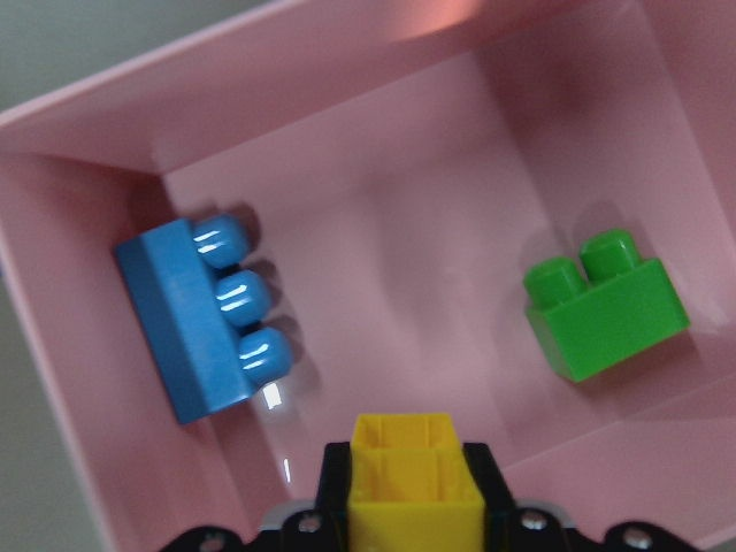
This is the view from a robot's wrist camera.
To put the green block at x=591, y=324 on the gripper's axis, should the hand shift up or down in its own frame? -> up
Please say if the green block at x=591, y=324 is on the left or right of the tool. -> right
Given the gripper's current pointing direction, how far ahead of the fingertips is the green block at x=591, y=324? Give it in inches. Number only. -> 4.0
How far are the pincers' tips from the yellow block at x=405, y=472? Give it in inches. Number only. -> 1.1
